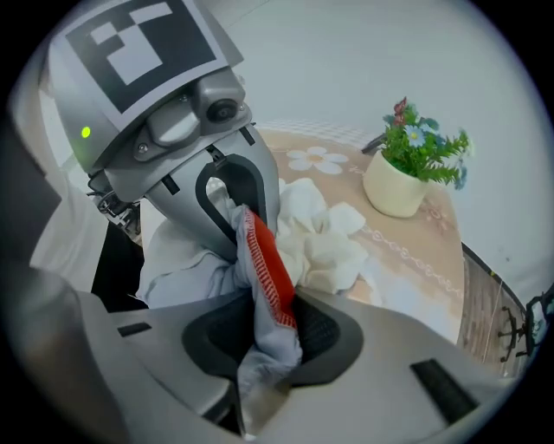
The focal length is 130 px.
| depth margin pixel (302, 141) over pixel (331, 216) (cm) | 29.4 |
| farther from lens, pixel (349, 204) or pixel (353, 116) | pixel (353, 116) |
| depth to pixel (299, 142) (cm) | 42.0 |
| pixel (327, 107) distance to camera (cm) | 94.3 |
